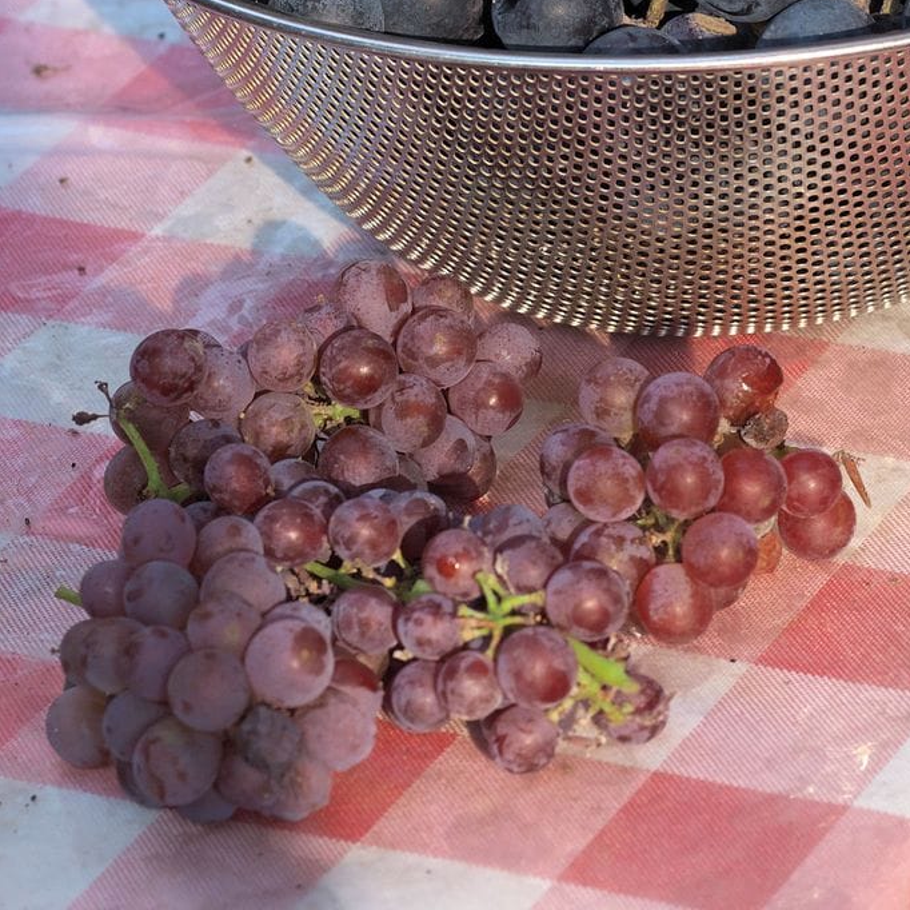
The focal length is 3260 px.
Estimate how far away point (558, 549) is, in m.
0.52
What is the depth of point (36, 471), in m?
0.58
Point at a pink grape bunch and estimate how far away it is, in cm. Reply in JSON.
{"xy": [326, 398], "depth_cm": 55.7}
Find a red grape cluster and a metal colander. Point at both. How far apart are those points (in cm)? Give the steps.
Red grape cluster: pixel (407, 545), depth ≈ 52.4 cm
Metal colander: pixel (818, 115), depth ≈ 54.4 cm
Offset in the image plane ≈ 9.6 cm
Depth offset = 54.4 - 52.4 = 2.0 cm
Straight-line distance = √(offset in the image plane² + depth offset²) = √(9.6² + 2.0²) = 9.8 cm
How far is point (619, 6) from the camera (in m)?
0.56
